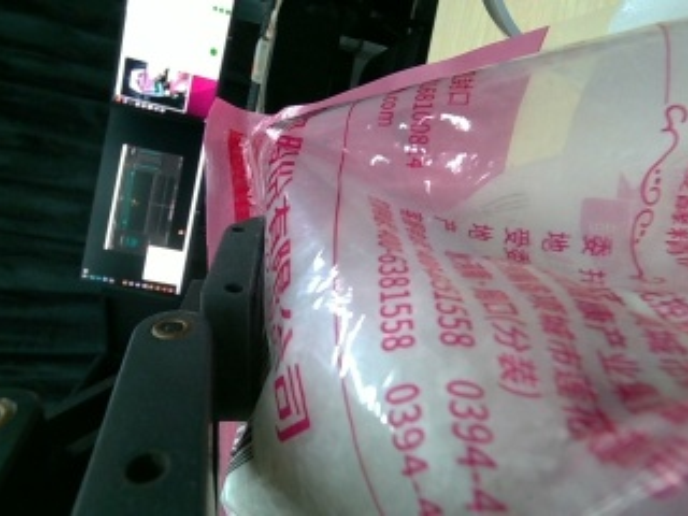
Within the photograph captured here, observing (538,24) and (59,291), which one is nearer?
(538,24)

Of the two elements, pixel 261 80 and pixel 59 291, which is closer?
pixel 261 80

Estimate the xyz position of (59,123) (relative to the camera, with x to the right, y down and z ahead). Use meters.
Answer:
(-1.137, -0.537, 1.756)

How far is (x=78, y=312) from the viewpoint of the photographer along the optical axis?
1833 millimetres

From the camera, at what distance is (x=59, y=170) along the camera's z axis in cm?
177.3

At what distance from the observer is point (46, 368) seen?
181.5 centimetres

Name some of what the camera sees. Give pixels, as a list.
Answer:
- film [510,299]

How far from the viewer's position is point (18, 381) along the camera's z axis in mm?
1800

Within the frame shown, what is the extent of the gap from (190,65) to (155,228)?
1.845 feet

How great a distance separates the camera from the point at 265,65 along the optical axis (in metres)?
1.072

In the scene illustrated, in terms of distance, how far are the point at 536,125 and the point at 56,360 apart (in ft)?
7.034

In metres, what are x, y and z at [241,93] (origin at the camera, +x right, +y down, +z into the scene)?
(-0.354, -0.567, 1.581)

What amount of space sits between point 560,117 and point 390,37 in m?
1.394

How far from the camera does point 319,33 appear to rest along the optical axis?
116.0 centimetres

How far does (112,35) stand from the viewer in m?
1.768

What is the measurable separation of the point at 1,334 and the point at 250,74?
1442mm

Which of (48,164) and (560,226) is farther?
(48,164)

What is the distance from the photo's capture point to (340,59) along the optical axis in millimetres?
1375
